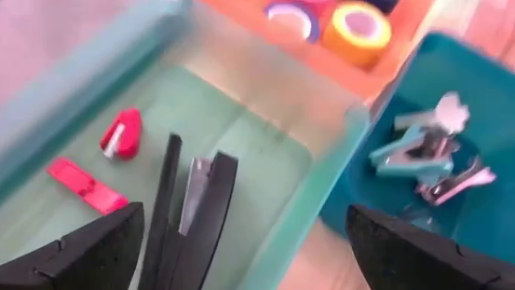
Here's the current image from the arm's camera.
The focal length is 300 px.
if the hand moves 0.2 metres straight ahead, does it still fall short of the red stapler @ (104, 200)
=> no
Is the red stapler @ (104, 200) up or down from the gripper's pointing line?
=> down
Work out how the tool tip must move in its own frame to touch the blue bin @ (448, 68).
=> 0.190 metres right, 0.050 metres up, 0.181 metres forward
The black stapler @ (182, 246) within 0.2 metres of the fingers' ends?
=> yes
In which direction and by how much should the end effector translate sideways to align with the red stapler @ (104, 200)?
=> 0.092 metres left
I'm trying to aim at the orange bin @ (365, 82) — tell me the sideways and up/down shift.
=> 0.094 metres right, 0.041 metres up
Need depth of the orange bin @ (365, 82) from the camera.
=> about 0.215 metres
